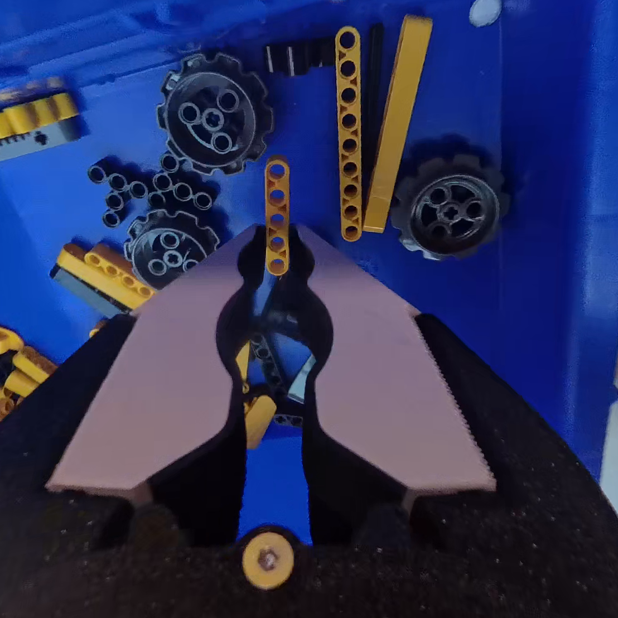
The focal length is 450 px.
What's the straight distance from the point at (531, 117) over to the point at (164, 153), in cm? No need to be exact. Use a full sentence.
A string stretched from the point at (531, 117) to the point at (164, 153) would measure 12 cm.
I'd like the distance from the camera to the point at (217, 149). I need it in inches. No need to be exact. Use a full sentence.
From the lens, the point at (217, 149) is about 6 in away.
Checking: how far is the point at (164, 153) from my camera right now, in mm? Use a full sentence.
The point at (164, 153) has a depth from the camera of 158 mm.
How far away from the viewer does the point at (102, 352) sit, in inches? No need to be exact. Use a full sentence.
Seen from the camera, the point at (102, 352) lies at a depth of 3 in.
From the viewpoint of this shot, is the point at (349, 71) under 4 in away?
No.
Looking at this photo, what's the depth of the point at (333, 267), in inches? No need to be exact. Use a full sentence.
The z-distance from the camera to the point at (333, 267) is 4 in.
